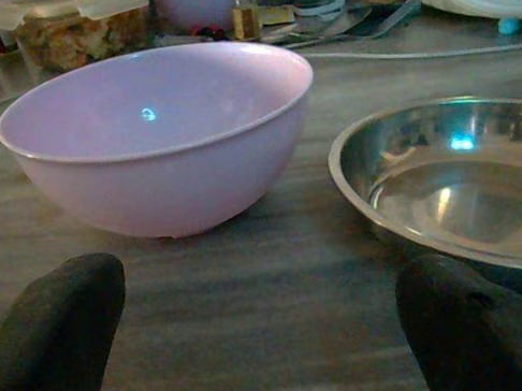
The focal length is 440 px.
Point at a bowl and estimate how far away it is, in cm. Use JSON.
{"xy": [157, 133], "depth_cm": 25.7}
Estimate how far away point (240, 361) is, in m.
0.157
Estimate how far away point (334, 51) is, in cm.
40.7
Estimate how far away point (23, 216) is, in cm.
25.3
